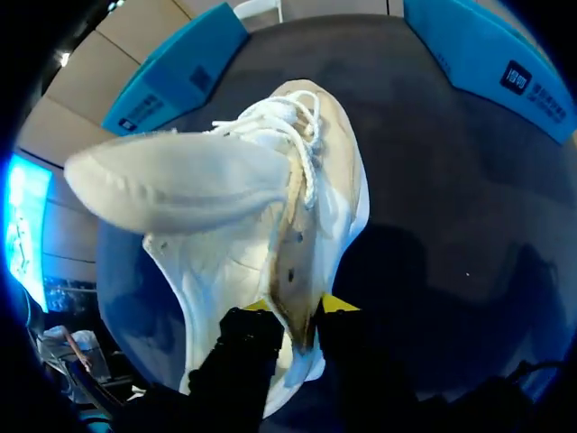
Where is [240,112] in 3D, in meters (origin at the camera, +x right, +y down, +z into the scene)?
(-0.089, -0.159, 0.233)

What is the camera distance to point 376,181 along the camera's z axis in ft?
0.54

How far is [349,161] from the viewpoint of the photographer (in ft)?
0.40

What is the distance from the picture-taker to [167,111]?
0.881 ft

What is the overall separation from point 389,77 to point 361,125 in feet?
0.35

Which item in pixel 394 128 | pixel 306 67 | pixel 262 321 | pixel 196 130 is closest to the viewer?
pixel 262 321

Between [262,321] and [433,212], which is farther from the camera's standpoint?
[433,212]

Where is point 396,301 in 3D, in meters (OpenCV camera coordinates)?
(0.083, 0.070, 0.141)

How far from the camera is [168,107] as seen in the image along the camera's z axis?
10.14 inches

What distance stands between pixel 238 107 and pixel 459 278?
34.7cm

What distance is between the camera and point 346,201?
0.12 meters

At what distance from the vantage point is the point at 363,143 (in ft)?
0.57

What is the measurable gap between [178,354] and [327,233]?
30.5cm

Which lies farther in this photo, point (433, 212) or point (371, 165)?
point (371, 165)

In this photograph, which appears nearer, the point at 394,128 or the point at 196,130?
the point at 394,128

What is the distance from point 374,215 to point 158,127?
0.49 metres

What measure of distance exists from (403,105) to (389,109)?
21 millimetres

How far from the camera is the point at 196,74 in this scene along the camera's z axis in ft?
0.73

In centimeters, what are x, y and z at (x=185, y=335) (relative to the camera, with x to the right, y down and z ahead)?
(-16.6, 16.2, 19.8)

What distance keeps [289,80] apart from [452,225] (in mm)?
274

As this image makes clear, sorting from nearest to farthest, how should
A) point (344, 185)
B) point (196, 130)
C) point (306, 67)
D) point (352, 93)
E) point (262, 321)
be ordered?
point (262, 321) → point (344, 185) → point (352, 93) → point (306, 67) → point (196, 130)

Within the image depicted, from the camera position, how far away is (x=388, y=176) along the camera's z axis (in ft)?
0.53

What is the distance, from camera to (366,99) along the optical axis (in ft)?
0.60
